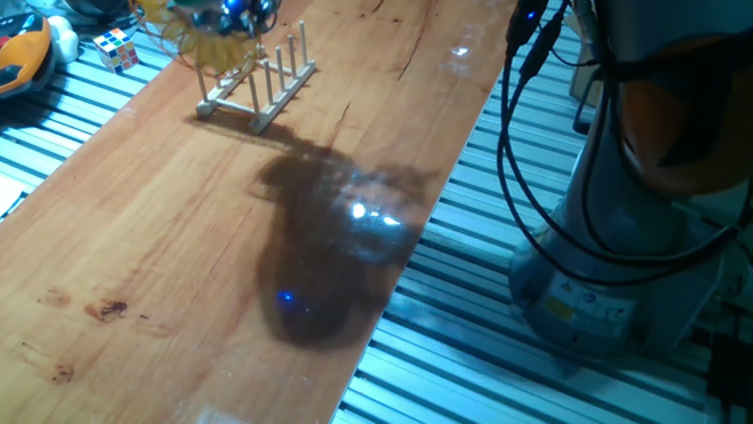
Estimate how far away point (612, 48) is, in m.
0.491
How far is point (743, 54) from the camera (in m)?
0.436
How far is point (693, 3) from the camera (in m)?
0.432
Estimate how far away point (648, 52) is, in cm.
46.2
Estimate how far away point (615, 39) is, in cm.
48.4
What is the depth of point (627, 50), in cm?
47.6
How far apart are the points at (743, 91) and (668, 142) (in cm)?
6.0
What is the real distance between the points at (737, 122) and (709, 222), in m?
0.096
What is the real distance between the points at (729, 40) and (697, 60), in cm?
2.3
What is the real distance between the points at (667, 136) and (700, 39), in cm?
7.7
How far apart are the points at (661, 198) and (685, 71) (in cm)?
11.2
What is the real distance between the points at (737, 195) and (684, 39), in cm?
13.5
